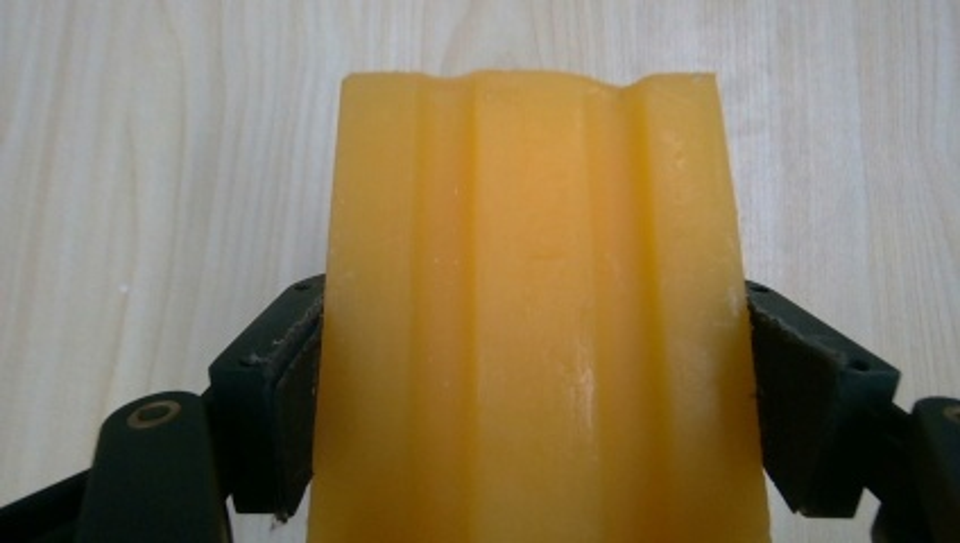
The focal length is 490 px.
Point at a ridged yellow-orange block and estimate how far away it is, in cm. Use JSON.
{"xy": [533, 315], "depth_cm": 7.4}
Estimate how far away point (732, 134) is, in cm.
17.7
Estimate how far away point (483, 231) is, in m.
0.077
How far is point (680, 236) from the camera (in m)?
0.077
